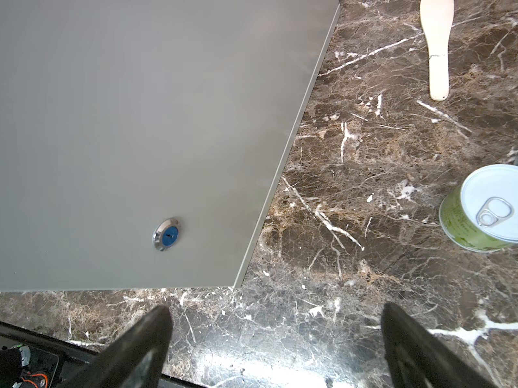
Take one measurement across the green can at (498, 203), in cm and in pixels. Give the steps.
Real size ≈ 7.6 cm
Edges: (489, 165), (508, 245)
Size in pixels = √((508 − 489)² + (245 − 165)²) = 82 px
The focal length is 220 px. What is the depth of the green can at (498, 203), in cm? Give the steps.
Depth = focal length × real size ÷ size in pixels = 220 × 7.6 ÷ 82 = 20.4 cm
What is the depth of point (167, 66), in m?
0.15
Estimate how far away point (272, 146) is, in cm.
32.2
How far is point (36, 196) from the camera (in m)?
0.10
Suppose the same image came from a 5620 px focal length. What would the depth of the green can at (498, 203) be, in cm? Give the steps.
Depth = focal length × real size ÷ size in pixels = 5620 × 7.6 ÷ 82 = 520.9 cm
